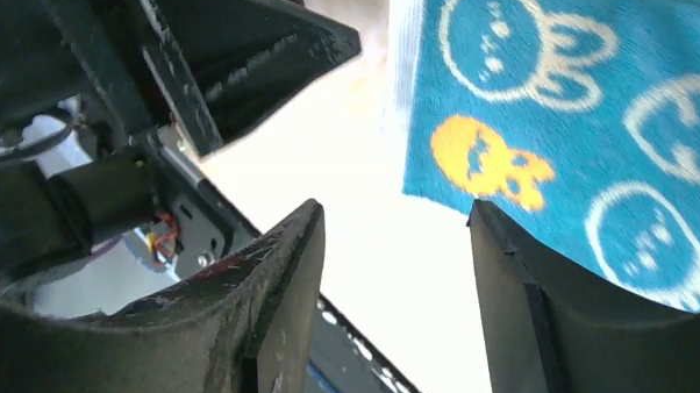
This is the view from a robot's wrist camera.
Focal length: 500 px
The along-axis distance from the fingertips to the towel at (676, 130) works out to 0.033 meters.
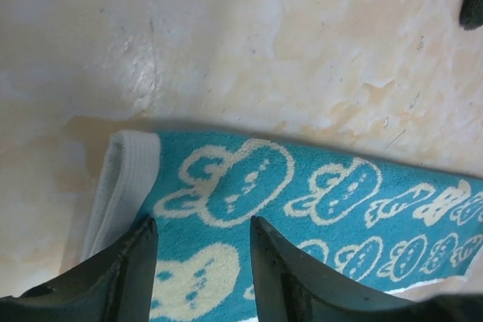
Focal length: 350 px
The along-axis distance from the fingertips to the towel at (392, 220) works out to 0.067 meters.
